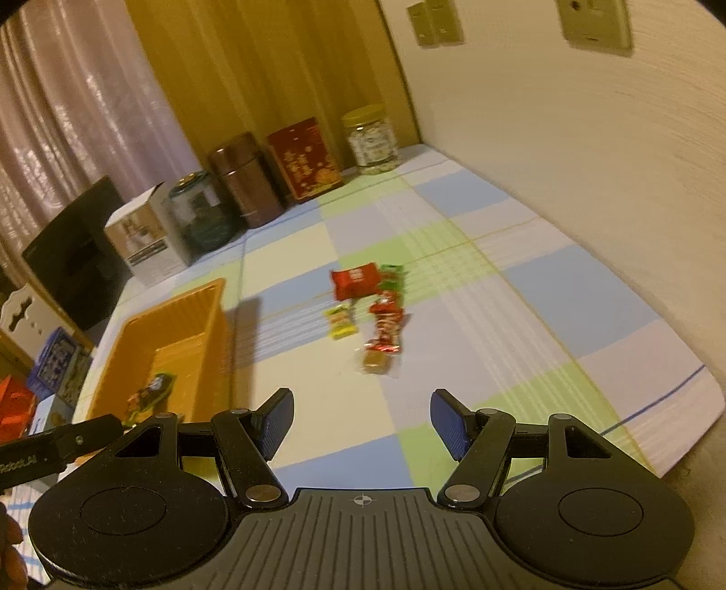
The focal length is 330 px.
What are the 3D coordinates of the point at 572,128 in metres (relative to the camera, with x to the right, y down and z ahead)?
(0.231, -0.202, 0.276)

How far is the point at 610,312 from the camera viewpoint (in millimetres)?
279

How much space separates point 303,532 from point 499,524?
0.110 ft

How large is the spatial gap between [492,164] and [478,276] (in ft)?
0.818

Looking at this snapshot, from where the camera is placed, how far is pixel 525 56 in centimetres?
27.4

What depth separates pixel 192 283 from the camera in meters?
0.615

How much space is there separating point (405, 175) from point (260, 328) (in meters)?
0.420

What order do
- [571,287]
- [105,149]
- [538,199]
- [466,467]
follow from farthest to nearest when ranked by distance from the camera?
[105,149] → [538,199] → [571,287] → [466,467]

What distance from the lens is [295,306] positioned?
45.0cm

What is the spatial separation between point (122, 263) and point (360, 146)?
0.753 meters

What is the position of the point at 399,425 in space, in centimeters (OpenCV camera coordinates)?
(3.4, 9.7, 28.3)

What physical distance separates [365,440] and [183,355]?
1.063ft

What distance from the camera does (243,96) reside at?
1.924ft

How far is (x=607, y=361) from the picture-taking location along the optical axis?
0.248 metres

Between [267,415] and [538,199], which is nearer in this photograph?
[267,415]

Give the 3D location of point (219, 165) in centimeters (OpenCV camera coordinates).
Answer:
(-28.7, -30.1, 60.0)

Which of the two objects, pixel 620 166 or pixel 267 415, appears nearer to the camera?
pixel 267 415

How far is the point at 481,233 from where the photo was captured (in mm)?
434

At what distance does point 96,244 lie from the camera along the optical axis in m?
0.733

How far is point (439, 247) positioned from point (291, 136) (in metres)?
0.384

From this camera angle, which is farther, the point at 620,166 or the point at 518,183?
the point at 518,183

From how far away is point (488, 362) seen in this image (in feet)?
0.974

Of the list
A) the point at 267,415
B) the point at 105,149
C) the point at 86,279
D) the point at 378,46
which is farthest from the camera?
the point at 105,149
